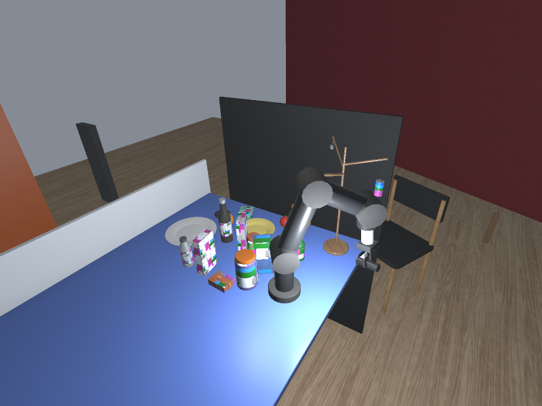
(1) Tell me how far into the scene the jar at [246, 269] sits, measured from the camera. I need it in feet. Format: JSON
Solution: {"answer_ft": 3.8}
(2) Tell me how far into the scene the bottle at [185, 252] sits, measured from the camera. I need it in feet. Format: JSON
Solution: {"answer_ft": 4.3}
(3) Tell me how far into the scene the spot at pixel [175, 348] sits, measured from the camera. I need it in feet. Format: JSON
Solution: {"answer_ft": 3.3}
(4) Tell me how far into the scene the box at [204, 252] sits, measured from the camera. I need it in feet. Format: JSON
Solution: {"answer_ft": 4.1}
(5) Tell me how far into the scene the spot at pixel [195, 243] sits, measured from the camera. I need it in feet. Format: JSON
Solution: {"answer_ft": 4.0}
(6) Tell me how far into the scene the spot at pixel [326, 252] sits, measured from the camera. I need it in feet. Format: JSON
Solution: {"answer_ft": 4.6}
